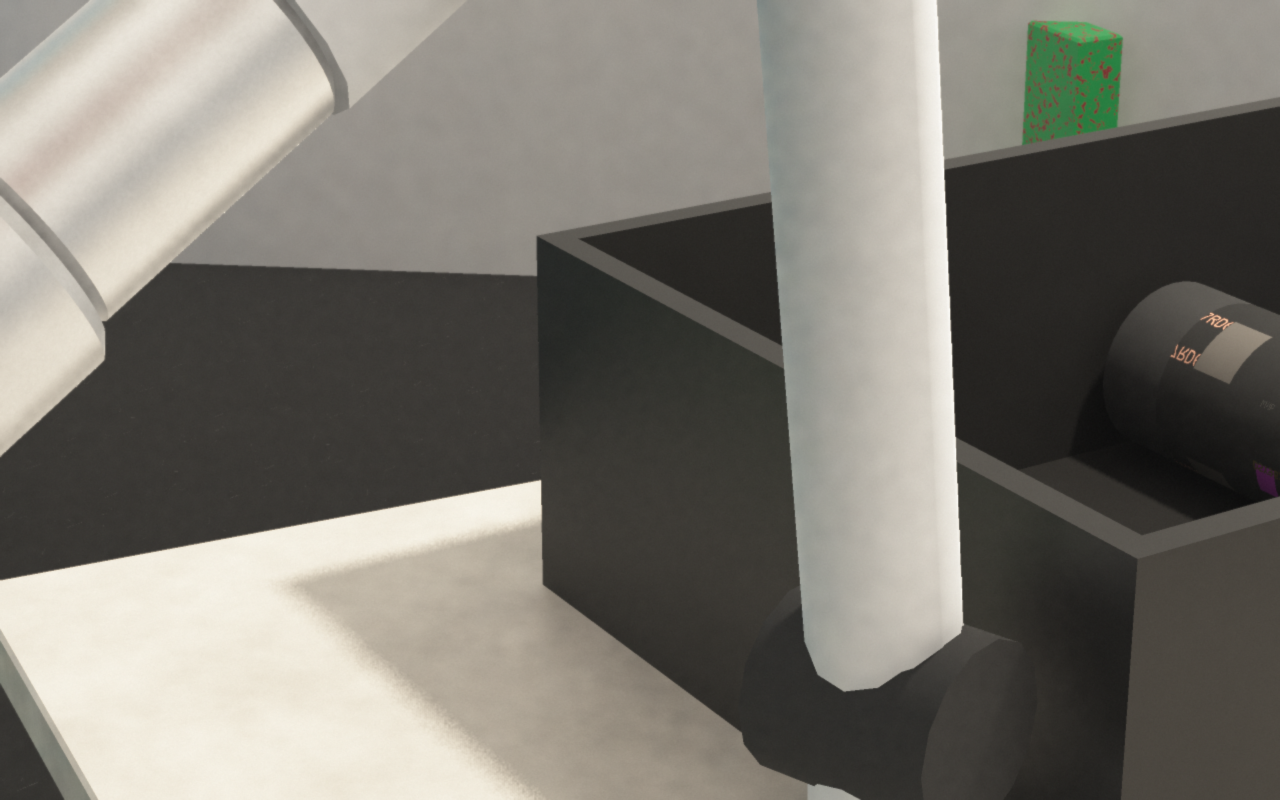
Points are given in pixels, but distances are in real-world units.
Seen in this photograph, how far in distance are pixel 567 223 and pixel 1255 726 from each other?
288.4 centimetres

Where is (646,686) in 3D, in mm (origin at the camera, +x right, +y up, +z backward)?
(3, -123, -1169)

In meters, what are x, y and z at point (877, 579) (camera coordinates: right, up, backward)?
(0.076, -0.057, -0.871)

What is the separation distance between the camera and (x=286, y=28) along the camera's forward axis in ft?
1.788

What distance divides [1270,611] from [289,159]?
2.987 metres

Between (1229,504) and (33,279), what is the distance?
91.9 centimetres

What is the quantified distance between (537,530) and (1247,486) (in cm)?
34.3

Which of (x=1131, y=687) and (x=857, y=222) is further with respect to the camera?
(x=1131, y=687)

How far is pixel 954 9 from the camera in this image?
3.612m

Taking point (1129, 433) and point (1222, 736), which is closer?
point (1222, 736)

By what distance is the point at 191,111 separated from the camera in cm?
53.7

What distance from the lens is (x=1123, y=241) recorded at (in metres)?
1.371

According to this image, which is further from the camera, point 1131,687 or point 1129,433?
point 1129,433

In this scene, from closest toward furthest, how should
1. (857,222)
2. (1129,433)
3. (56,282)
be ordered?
(56,282) < (857,222) < (1129,433)

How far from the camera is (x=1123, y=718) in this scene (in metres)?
0.907

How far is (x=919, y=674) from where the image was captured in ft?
2.902

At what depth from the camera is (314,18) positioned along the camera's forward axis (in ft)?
1.792

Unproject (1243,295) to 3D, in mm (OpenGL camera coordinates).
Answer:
(316, 55, -1428)

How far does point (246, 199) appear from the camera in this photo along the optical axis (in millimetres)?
3830

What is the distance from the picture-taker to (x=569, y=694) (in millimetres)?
1163

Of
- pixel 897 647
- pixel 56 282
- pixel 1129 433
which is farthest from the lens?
pixel 1129 433

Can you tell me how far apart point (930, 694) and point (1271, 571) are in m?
0.132

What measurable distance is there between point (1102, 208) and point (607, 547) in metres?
0.331
